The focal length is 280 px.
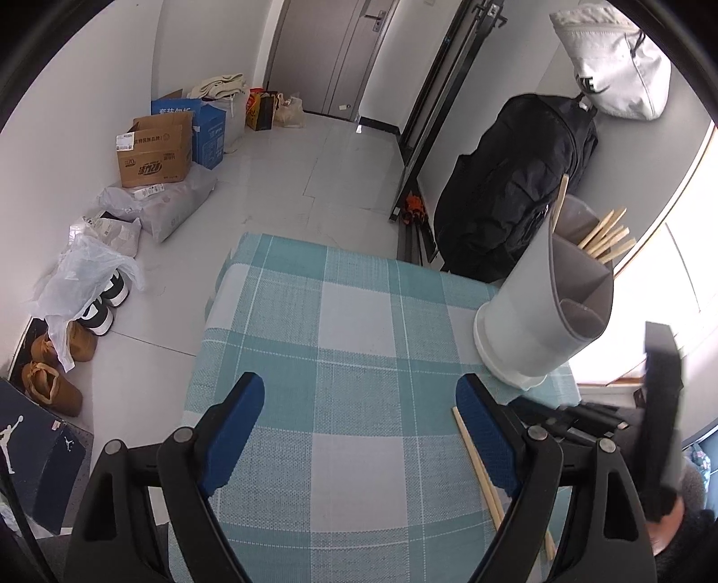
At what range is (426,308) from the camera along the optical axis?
0.946 ft

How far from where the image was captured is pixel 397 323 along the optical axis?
0.868 feet

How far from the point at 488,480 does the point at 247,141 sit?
1712 millimetres

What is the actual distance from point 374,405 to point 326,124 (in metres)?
2.131

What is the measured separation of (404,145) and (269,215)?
140.5 centimetres

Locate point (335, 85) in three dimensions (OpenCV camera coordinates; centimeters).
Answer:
(-18.7, -180.2, 172.1)

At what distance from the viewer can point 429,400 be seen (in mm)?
223

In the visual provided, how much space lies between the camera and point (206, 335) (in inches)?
7.72

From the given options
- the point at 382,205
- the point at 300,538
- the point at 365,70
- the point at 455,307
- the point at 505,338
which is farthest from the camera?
the point at 365,70

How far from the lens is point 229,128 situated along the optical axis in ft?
3.379

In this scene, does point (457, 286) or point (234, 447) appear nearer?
point (234, 447)

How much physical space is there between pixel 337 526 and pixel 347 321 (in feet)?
0.563

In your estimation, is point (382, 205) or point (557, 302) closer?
point (557, 302)

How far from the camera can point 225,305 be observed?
0.217m

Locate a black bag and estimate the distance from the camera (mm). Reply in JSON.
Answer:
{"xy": [516, 189], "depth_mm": 386}

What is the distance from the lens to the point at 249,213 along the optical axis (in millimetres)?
919

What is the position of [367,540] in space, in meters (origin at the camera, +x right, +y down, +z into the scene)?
(0.006, 0.161, 0.139)

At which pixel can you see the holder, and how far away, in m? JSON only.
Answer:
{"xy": [539, 314], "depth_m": 0.192}

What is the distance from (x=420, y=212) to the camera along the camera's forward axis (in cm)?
108.7
